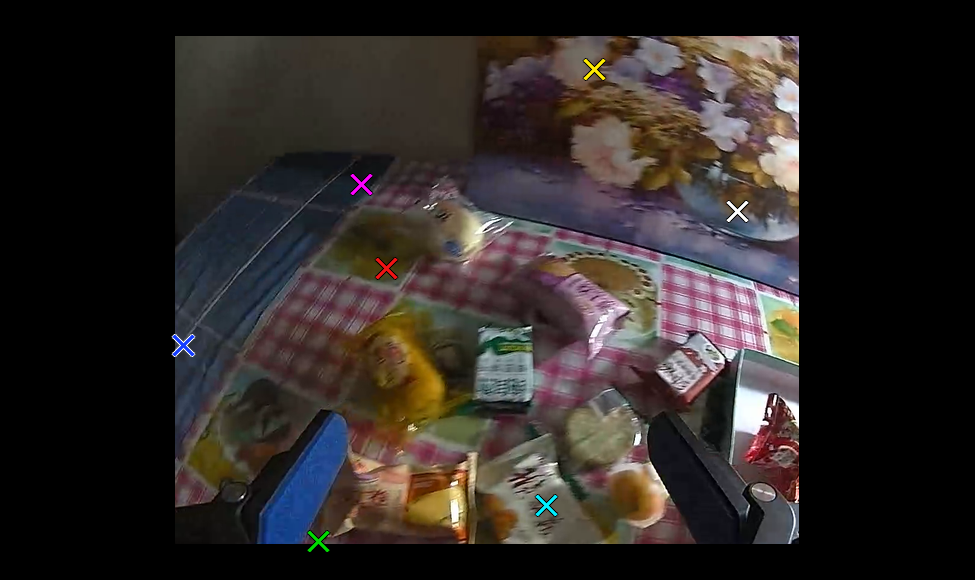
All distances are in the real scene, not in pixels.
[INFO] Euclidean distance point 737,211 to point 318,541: 0.484 m.
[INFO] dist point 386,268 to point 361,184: 0.193 m.
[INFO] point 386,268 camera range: 0.375 m.
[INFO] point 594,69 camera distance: 0.310 m.
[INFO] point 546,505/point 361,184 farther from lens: Point 361,184.
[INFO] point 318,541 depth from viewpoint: 0.197 m.
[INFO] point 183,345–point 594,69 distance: 0.526 m.
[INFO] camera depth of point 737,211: 0.324 m.
